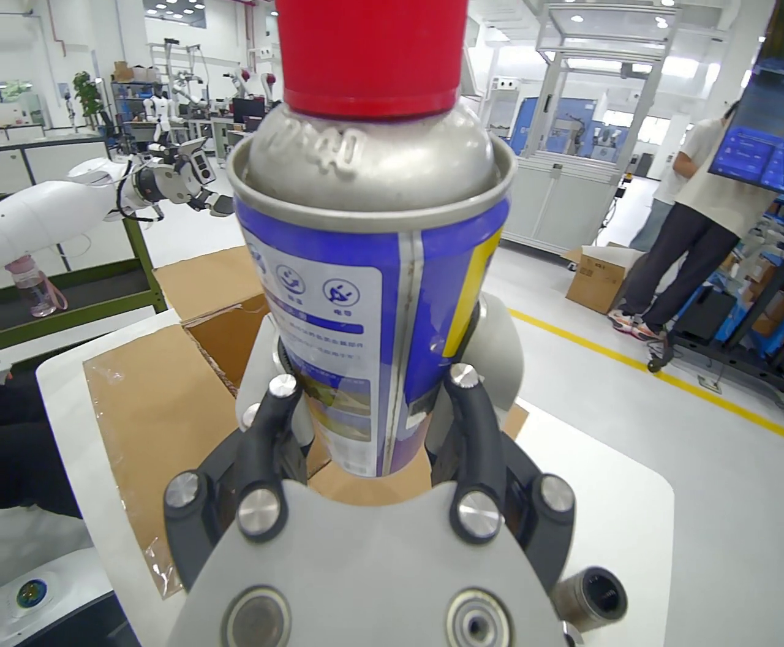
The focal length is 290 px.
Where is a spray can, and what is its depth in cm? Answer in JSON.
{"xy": [371, 194], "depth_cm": 5.2}
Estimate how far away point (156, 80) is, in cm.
431.9
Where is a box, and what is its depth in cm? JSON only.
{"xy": [603, 268], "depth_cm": 194.2}
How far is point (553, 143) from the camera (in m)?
2.652
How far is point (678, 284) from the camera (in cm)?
157.2
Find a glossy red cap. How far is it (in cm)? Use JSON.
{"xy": [355, 59], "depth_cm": 4.5}
